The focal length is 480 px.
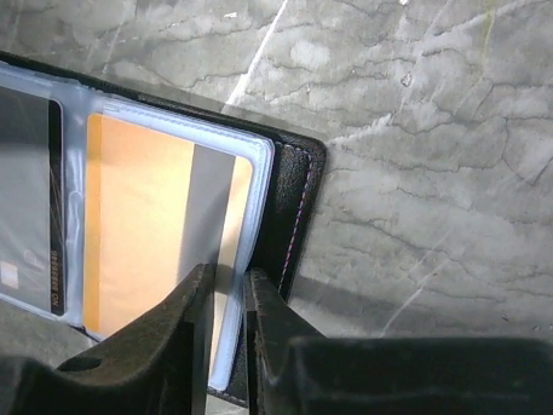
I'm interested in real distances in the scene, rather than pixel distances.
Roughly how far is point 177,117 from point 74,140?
0.038m

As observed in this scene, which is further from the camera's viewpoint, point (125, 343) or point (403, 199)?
point (403, 199)

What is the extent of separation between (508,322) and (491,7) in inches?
3.21

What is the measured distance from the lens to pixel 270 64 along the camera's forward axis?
13.0 centimetres

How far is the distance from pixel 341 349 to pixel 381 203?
0.337 ft

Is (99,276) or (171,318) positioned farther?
(99,276)

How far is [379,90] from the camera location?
0.123 m

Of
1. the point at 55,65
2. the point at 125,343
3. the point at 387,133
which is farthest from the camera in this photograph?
the point at 55,65

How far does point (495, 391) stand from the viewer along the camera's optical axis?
33 millimetres

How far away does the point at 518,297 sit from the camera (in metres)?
0.131

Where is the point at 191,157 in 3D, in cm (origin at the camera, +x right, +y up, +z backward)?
(-2.5, 1.4, -13.9)

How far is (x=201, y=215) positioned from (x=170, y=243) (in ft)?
0.053

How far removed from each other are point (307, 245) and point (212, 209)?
3.1 centimetres

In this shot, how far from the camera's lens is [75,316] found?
177 mm

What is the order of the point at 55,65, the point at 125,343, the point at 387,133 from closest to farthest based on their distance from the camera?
1. the point at 125,343
2. the point at 387,133
3. the point at 55,65

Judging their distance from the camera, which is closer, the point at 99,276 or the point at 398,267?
the point at 398,267

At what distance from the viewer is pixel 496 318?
0.134m

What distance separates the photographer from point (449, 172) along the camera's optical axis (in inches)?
4.92

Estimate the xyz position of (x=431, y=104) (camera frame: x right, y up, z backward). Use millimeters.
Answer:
(38, 25, -121)

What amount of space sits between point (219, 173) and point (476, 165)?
0.068 meters

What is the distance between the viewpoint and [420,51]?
0.117m

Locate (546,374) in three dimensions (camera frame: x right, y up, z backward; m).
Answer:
(0.019, -0.012, -0.034)

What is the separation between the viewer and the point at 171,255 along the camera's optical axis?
6.03 inches
